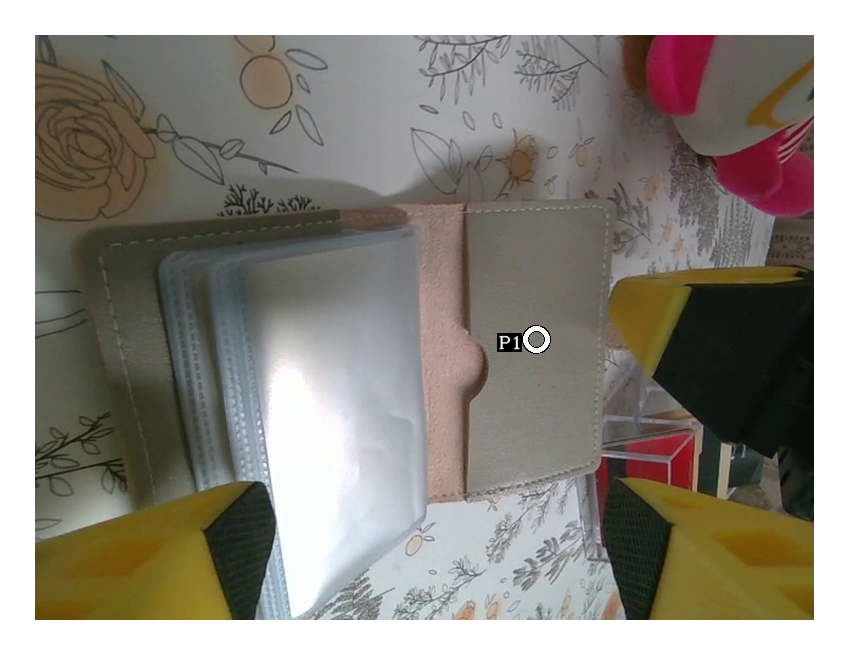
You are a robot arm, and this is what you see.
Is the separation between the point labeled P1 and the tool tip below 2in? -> nope
